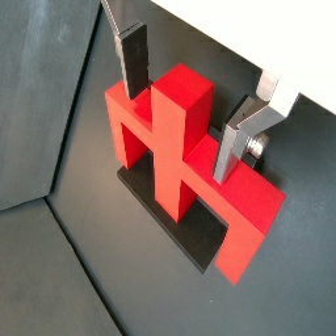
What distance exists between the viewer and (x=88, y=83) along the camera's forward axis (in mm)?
307

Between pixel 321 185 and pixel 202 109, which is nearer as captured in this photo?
pixel 202 109

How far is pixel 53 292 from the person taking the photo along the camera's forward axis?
29.4cm

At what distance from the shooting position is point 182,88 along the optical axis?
0.431ft

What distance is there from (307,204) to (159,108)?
0.441 feet

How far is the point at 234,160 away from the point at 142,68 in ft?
0.289

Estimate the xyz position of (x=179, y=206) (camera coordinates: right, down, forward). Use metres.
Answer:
(0.013, 0.026, 0.180)

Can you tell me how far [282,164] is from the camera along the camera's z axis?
17.5 cm

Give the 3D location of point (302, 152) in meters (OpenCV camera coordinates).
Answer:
(0.114, -0.009, 0.167)

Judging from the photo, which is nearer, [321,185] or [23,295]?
[321,185]

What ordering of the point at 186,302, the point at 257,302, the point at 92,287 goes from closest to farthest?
the point at 257,302, the point at 186,302, the point at 92,287

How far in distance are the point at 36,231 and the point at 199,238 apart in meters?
0.290

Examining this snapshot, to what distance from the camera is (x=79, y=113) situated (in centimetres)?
31.9

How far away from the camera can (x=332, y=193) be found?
157 millimetres

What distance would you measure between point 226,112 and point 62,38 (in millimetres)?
242

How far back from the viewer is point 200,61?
8.41 inches

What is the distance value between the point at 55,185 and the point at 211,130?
0.998ft

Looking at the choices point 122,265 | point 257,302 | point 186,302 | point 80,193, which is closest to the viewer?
point 257,302

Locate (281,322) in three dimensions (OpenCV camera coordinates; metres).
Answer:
(0.102, 0.101, 0.176)

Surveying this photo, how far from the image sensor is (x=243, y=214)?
4.88 inches

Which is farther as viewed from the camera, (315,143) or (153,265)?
(153,265)

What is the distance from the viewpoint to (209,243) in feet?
0.608

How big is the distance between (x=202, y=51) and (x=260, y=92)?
13.2 centimetres
